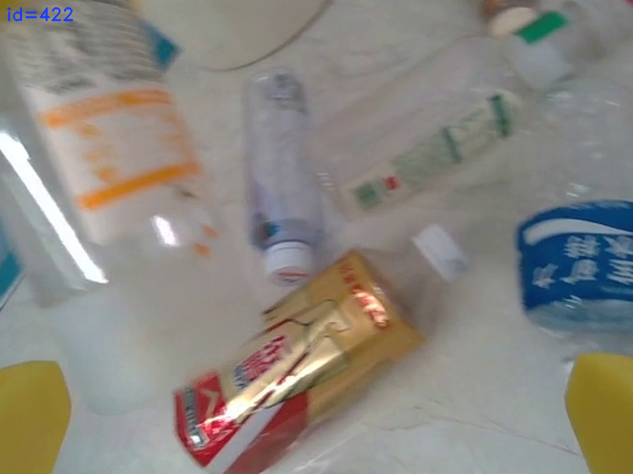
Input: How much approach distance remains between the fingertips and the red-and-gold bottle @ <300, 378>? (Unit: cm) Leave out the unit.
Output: 12.0
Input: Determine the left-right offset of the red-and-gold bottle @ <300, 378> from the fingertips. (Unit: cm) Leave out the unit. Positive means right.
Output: -0.5
